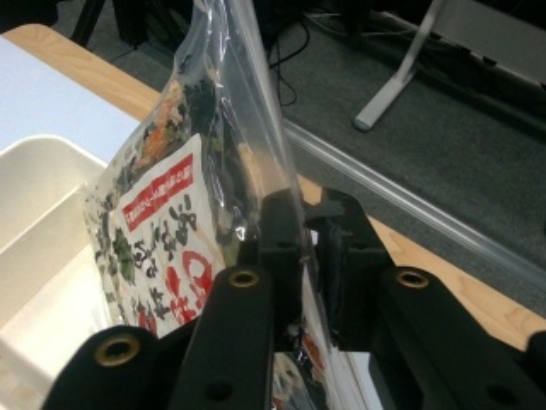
Say how far the surface at (23, 74) is from the tray at (11, 163). (Unit: centimetres) Just the number.
Answer:
23.5
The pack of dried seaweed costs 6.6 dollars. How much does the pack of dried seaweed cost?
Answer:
The pack of dried seaweed costs 6.6 dollars.
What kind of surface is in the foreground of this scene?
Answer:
It is a table with a light wood finish.
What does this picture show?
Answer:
A black gripper is holding a clear plastic food package with Japanese writing on its label, next to a white plastic bin on a table.
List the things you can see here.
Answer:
Gripper, plastic package, white bin, table, cables, gray floor, metal furniture leg
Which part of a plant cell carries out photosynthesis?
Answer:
Photosynthesis takes place in the chloroplasts.
